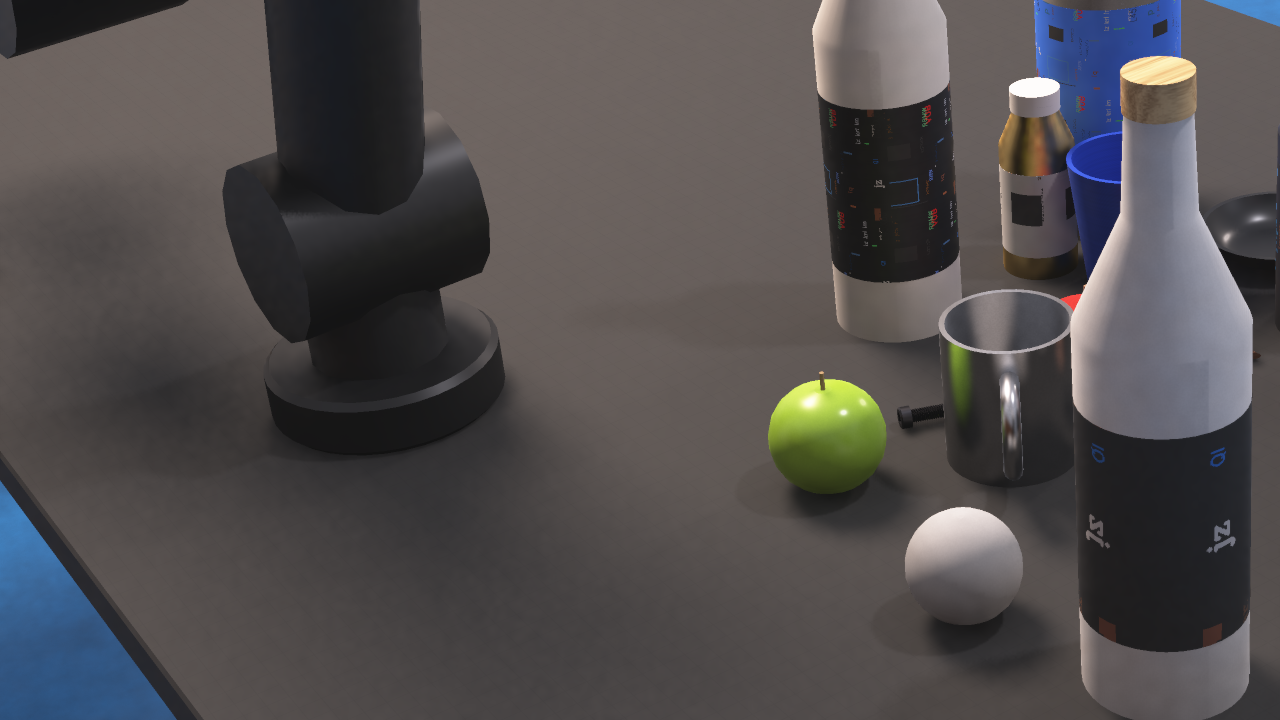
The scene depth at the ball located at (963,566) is 111 cm.
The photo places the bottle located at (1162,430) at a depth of 99 cm.
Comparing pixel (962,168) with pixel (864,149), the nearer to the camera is pixel (864,149).
